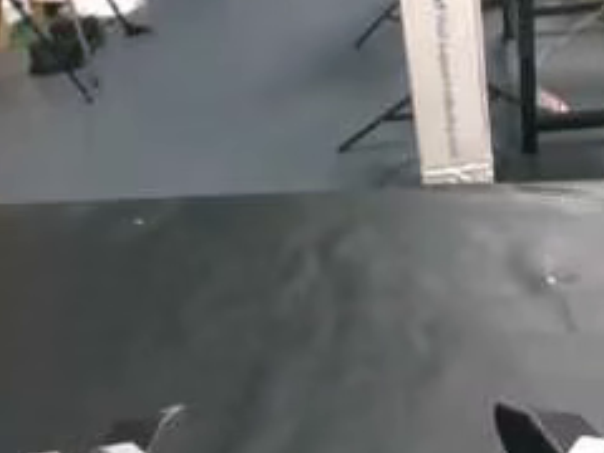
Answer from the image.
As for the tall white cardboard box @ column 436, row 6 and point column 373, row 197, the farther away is the tall white cardboard box @ column 436, row 6.
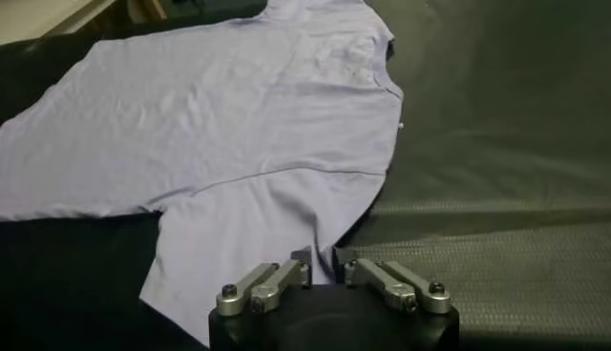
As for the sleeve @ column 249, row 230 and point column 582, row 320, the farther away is the sleeve @ column 249, row 230.
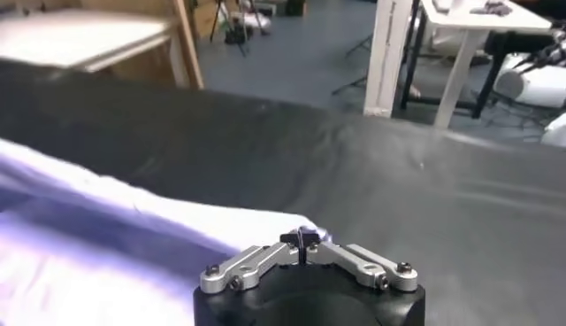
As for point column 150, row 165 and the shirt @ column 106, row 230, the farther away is point column 150, row 165.
